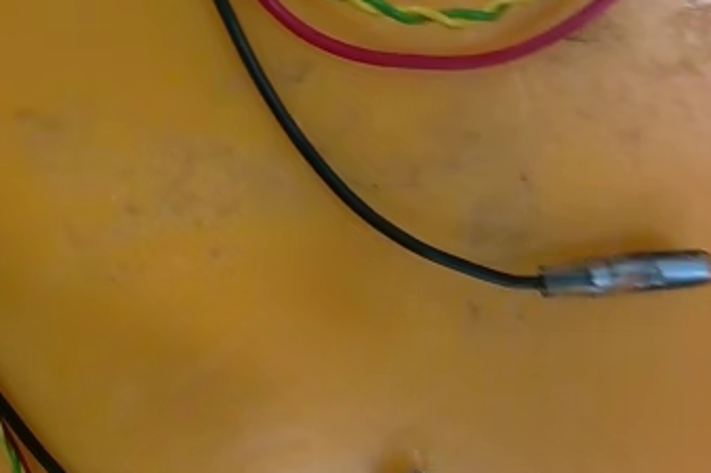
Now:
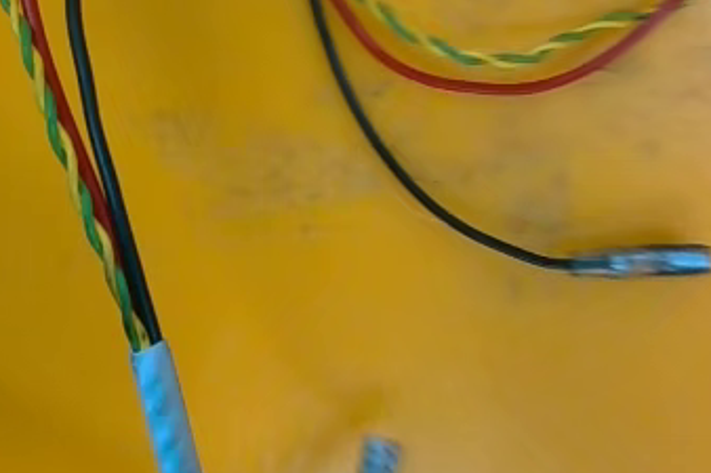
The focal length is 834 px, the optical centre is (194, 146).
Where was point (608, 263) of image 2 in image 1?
[587, 278]
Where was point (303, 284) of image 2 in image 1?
[217, 321]
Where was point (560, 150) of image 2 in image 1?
[526, 141]
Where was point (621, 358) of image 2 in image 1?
[604, 390]
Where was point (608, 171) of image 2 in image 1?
[585, 165]
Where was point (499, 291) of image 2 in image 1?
[456, 317]
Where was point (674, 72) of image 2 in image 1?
[661, 39]
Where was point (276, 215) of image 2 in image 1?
[178, 237]
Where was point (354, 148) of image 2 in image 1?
[271, 149]
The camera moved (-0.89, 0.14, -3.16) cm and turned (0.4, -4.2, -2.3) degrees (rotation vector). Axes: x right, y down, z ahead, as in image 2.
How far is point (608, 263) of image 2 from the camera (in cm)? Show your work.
Match in image 1: (587, 278)
Lens distortion: small
Without the rotation = (587, 278) rotated by (-0.4, 4.2, 2.3) degrees = (659, 307)
Disparity in x = 659 - 608 = 51 px
Pixels from centre = 659 - 194 = 465 px
Depth = (focal length * move right - pixels from centre * move ahead) / disparity = (834 * (-0.89) - 465 * (-3.16)) / 51 = (-742.26 - (-1469.4)) / 51 = 727.14 / 51 = 14.3 cm
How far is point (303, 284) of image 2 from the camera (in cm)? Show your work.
Match in image 1: (217, 321)
Lens distortion: small
Without the rotation = (217, 321) rotated by (-0.4, 4.2, 2.3) degrees = (271, 330)
Disparity in y = 330 - 284 = 46 px
Pixels from centre = 330 - 146 = 184 px
Depth = (focal length * move down - pixels from centre * move ahead) / disparity = (834 * 0.14 - 184 * (-3.16)) / 46 = (116.76 - (-581.44)) / 46 = 698.2 / 46 = 15.2 cm
